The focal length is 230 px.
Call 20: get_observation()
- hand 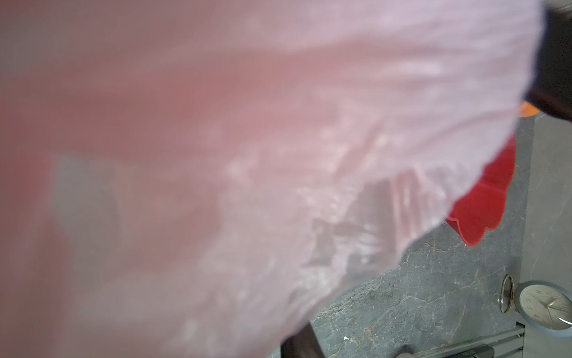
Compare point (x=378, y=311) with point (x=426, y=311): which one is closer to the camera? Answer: point (x=378, y=311)
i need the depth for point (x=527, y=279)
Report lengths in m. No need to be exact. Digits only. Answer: 0.61
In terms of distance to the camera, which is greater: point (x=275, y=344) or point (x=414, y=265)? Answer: point (x=414, y=265)
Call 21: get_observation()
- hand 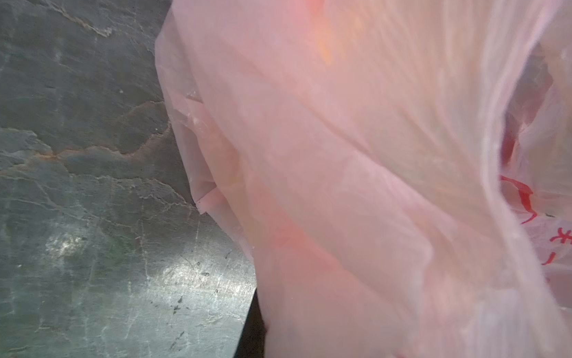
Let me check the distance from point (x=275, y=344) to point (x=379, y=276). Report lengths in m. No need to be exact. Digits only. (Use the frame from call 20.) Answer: 0.26
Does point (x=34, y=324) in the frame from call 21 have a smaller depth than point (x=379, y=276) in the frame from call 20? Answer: yep
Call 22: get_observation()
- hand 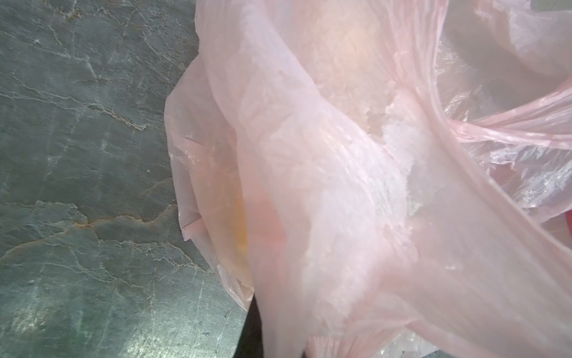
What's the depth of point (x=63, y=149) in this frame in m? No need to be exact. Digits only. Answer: 0.13
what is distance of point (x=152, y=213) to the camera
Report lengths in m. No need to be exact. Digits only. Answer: 0.15
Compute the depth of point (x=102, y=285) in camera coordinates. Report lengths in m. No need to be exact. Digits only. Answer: 0.14
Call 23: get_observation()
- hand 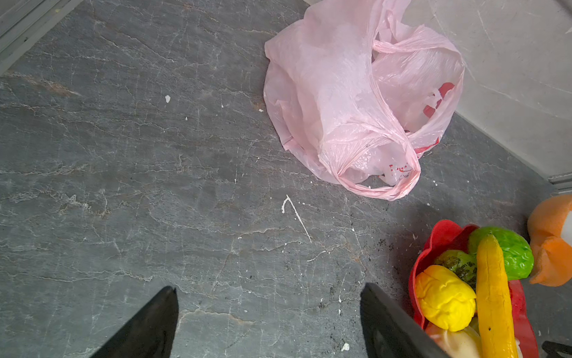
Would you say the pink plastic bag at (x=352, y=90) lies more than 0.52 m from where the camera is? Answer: nope
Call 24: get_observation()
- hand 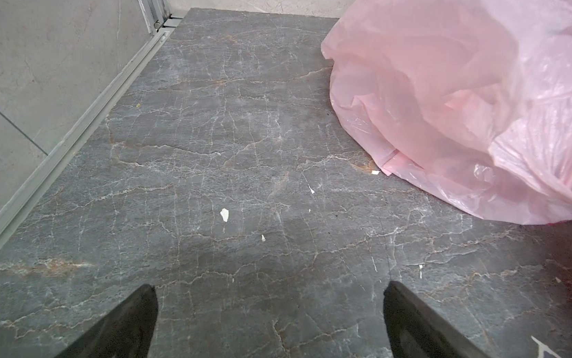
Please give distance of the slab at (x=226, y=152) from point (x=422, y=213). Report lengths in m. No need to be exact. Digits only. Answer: 0.17
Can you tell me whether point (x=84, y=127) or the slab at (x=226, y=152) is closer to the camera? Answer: slab at (x=226, y=152)
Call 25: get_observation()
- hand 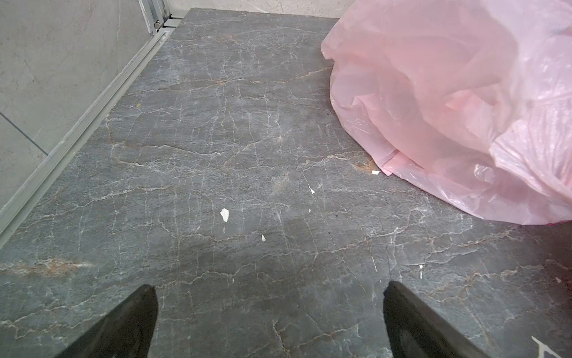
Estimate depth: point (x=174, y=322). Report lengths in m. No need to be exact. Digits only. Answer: 0.14
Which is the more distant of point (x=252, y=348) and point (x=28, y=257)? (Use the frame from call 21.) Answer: point (x=28, y=257)
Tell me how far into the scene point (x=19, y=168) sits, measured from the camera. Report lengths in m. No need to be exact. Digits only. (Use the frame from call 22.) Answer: 0.12
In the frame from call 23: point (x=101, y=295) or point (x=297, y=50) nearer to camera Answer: point (x=101, y=295)
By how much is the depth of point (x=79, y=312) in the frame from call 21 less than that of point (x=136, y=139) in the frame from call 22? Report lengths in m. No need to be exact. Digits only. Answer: 0.03
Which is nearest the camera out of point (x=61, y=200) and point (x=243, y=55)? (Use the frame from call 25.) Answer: point (x=61, y=200)
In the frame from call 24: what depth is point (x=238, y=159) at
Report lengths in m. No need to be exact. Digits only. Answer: 0.20
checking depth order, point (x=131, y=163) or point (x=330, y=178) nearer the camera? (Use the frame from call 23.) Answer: point (x=131, y=163)
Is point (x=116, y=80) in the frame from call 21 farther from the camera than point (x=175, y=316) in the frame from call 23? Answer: yep
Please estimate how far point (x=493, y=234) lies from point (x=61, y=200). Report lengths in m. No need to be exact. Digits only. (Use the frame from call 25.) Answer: 0.33
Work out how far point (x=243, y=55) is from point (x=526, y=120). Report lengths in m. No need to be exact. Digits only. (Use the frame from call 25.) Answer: 0.27
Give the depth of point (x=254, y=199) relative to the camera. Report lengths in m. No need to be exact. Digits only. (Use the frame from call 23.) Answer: 0.31
